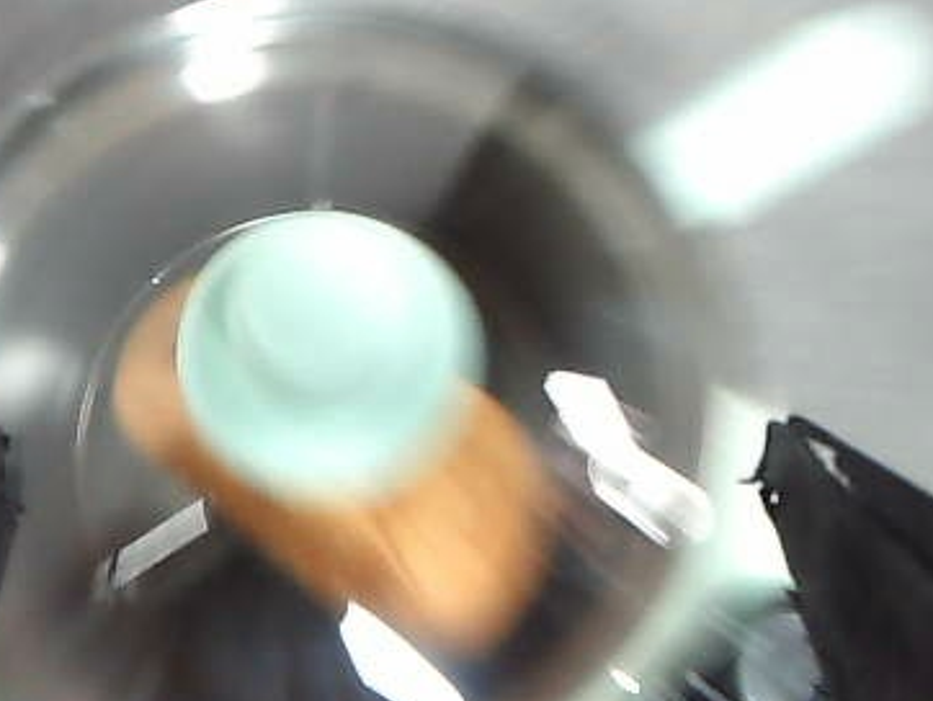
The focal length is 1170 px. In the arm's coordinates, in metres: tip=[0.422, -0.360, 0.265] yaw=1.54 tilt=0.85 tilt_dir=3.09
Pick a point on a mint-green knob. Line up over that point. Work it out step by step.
Mint-green knob: at (328, 344)
Where the gripper would land: (393, 609)
Gap right in the image ≈ -0.011 m
Gap up in the image ≈ 0.029 m
Image right, in the arm's axes = (cos(yaw), sin(yaw)) = (cos(1.54), sin(1.54)) = (0.031, 1.000)
Image up, in the arm's axes = (-sin(yaw), cos(yaw)) = (-1.000, 0.031)
Move = gap right × image right + gap up × image up = -0.011 × (0.031, 1.000) + 0.029 × (-1.000, 0.031) = (-0.029, -0.010) m
Target = tip + move = (0.422, -0.360) + (-0.029, -0.010) = (0.393, -0.370) m
Length of the move = √((-0.029)² + (-0.010)²) = 0.031 m
Already lined up (within 0.02 m)? 0.031 ≥ 0.02, so no
